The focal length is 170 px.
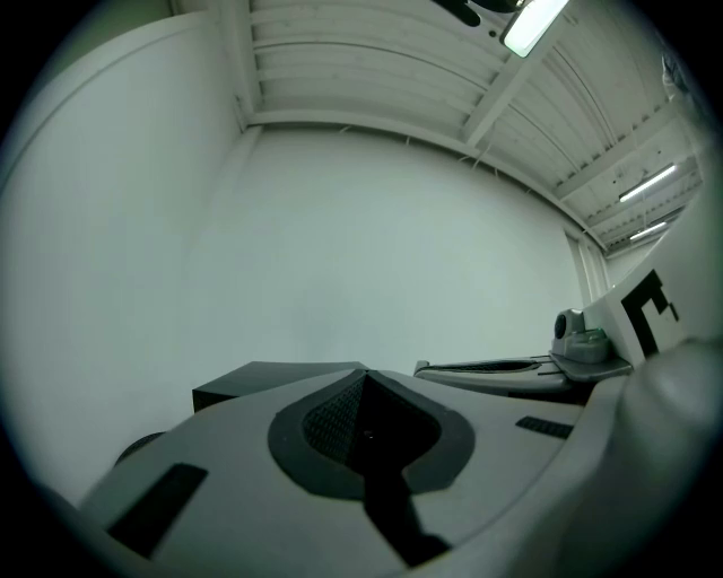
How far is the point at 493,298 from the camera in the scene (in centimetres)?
98.4

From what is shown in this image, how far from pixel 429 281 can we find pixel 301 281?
2.289 feet

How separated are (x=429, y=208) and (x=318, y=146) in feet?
3.15

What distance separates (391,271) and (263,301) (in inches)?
26.23

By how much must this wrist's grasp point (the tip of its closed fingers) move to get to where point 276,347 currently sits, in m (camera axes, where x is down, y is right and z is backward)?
(0.219, -0.406, -0.602)

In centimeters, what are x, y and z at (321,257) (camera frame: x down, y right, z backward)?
(-15.5, -21.2, -85.2)

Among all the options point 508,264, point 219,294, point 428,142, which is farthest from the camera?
point 428,142

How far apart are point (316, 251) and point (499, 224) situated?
1505 millimetres

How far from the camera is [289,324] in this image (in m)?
0.75

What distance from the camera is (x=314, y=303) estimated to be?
0.80 metres

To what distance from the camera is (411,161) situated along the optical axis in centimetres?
117.5

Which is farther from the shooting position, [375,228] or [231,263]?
[375,228]

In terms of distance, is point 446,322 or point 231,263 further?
point 446,322

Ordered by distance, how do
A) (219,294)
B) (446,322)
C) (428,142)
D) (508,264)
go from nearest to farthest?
1. (219,294)
2. (446,322)
3. (508,264)
4. (428,142)

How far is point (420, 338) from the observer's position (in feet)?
2.78

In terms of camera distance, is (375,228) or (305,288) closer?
(305,288)

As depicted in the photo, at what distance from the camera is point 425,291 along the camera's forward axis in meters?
0.91

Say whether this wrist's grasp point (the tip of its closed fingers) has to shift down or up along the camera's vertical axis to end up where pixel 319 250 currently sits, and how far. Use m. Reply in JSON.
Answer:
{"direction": "up", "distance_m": 0.253}

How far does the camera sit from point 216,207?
0.77 m

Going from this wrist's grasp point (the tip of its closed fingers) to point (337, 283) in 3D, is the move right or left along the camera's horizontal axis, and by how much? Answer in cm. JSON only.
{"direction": "left", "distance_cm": 13.4}

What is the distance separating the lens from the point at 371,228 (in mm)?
950

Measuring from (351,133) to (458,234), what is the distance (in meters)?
1.21

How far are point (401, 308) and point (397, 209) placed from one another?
63.1cm

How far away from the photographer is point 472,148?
1.14 m

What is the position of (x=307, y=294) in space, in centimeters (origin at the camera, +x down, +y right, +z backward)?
(2.9, -26.4, -79.8)

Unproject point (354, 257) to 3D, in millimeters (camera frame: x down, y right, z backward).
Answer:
(-160, -45, -887)

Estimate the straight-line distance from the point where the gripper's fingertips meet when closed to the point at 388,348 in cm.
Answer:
75.1
